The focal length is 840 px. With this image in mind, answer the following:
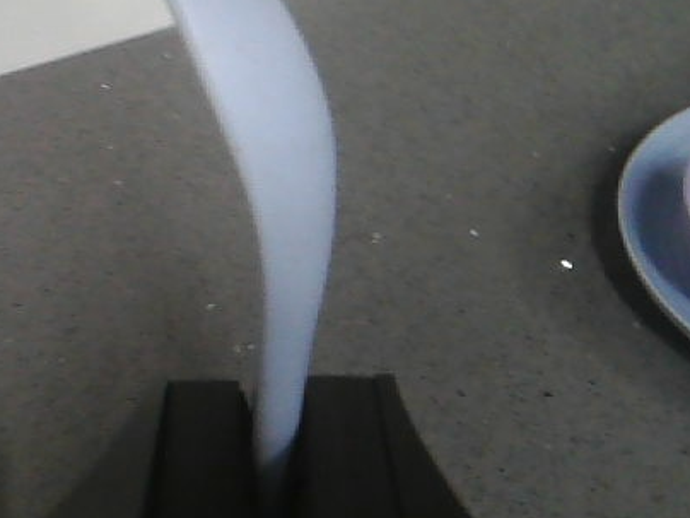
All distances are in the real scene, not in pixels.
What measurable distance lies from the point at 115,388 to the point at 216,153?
7.23 inches

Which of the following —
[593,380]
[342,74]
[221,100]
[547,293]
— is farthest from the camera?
[342,74]

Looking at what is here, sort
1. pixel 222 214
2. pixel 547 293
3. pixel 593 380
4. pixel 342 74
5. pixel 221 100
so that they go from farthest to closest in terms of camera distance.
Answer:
pixel 342 74 → pixel 222 214 → pixel 547 293 → pixel 593 380 → pixel 221 100

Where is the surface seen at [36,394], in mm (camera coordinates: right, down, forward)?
(-167, 74, 451)

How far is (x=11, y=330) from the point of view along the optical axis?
0.478 meters

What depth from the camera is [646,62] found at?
23.83 inches

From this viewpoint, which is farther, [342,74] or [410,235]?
[342,74]

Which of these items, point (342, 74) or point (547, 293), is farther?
point (342, 74)

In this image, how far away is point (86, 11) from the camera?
0.620 metres

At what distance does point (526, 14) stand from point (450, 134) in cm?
14.5

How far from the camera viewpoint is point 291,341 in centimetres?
10.7

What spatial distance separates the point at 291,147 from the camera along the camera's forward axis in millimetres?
103

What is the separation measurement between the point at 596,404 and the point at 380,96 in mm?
261

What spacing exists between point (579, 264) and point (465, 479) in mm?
150

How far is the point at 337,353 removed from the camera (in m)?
0.463

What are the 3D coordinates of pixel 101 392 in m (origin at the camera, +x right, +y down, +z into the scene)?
(-0.132, 0.072, 0.451)

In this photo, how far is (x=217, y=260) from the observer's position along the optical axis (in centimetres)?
50.5

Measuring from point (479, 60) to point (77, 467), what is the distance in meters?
0.390

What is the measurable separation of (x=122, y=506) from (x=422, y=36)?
1.932ft

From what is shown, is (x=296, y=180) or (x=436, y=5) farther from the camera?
(x=436, y=5)

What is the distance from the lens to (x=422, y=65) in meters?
0.615

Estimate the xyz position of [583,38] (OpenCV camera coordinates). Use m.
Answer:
(0.172, -0.160, 0.626)

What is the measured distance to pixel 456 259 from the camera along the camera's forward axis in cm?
50.1
